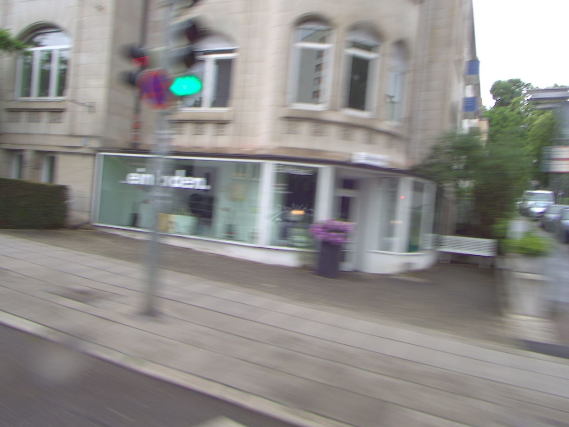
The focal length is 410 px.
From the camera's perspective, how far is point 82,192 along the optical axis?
11.3m

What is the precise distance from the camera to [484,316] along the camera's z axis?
6464 mm

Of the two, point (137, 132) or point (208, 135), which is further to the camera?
point (137, 132)

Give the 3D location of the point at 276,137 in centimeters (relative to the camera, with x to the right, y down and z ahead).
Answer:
(-17, -175, 987)

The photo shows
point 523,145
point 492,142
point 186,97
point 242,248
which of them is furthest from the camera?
point 523,145

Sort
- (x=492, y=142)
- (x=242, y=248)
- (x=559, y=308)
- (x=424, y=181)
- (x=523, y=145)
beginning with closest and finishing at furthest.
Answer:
(x=559, y=308) < (x=242, y=248) < (x=424, y=181) < (x=492, y=142) < (x=523, y=145)

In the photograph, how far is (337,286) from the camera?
7.76m

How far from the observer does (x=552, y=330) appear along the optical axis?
5675 mm

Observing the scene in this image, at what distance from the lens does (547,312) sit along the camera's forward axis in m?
6.40

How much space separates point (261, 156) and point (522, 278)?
6.07 metres

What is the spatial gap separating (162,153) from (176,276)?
9.74 ft

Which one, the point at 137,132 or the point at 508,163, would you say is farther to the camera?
the point at 137,132

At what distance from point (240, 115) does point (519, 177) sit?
836 centimetres

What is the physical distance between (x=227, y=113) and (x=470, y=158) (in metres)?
7.42

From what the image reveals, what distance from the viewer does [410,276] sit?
9917mm

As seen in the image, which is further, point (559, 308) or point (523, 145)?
point (523, 145)

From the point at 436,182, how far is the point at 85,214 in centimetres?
954

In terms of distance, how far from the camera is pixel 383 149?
10190 millimetres

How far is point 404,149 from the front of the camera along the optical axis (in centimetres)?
1086

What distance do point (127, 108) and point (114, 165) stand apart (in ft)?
5.47

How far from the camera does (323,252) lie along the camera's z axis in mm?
8317

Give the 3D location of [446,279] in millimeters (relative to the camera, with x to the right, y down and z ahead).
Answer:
(4015, 1570, 9980)

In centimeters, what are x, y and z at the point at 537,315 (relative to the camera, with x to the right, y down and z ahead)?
(382, 148, 600)
